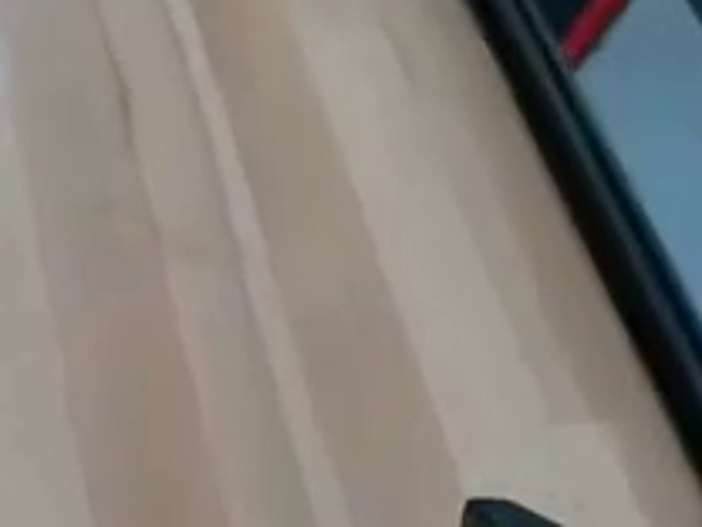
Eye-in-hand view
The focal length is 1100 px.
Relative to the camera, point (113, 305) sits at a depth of 42.1 cm.
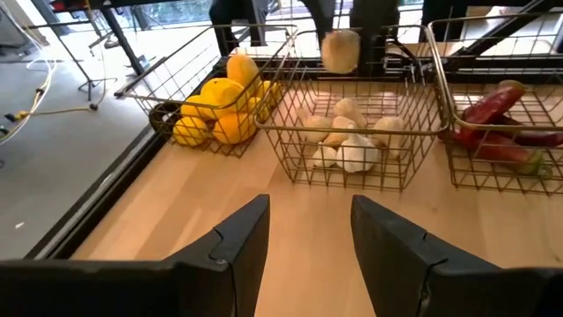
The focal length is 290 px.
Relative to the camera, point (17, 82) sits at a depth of 334.1 cm.
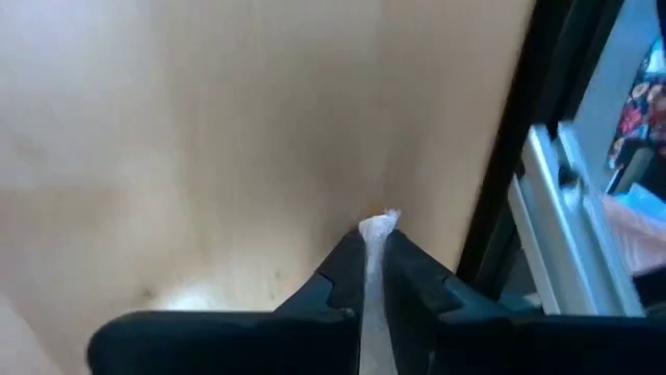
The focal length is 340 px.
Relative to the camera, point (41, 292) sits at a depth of 8.0 cm.
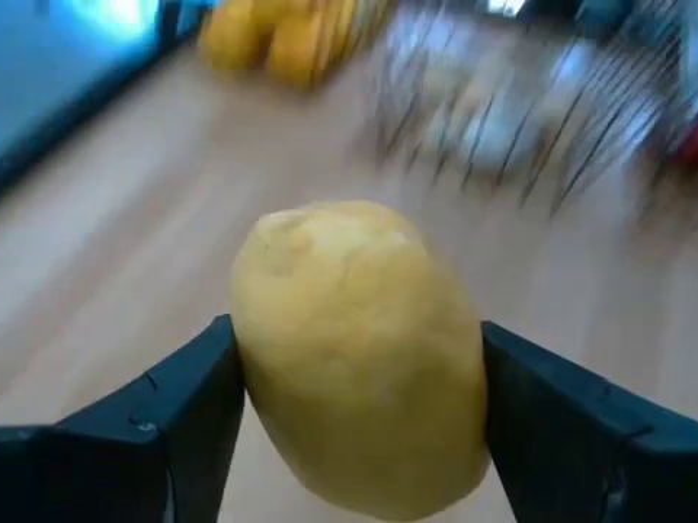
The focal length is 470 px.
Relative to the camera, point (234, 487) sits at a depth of 26.4 cm.
